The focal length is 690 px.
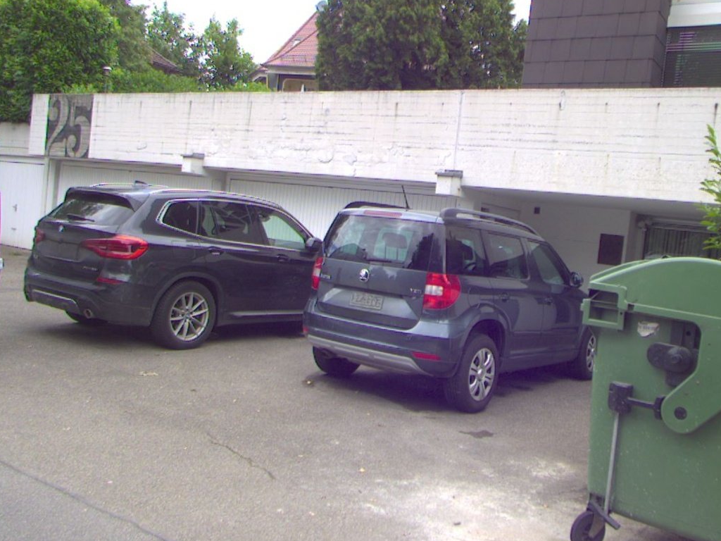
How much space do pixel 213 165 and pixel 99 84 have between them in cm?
601

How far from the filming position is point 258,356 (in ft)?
24.8

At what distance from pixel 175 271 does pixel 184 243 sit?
0.34 m

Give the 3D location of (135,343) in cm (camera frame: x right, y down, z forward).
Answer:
(-237, 74, 764)

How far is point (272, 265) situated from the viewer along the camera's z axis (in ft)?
26.9

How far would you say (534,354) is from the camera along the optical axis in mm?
6792

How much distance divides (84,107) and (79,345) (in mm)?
9279

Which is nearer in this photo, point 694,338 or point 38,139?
point 694,338

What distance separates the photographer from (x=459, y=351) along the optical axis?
217 inches

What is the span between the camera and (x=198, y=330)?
7.60m

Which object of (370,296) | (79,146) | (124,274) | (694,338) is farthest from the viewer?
(79,146)

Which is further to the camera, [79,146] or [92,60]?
[92,60]

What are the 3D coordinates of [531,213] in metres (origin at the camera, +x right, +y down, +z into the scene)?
(2.90, -0.93, 11.56)

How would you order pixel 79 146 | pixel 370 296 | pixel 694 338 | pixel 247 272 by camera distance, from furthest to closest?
pixel 79 146
pixel 247 272
pixel 370 296
pixel 694 338

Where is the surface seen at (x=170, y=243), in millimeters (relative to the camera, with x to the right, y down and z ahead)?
(-1924, -266, 7312)

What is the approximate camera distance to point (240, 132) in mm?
12416

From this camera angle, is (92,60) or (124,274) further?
(92,60)

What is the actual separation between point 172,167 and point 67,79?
4478mm

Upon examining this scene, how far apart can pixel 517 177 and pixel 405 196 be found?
2.28 metres

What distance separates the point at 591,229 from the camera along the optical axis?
36.0ft

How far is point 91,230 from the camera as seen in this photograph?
22.9ft

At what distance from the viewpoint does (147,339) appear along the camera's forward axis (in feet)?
26.3

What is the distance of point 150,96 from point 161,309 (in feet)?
36.9
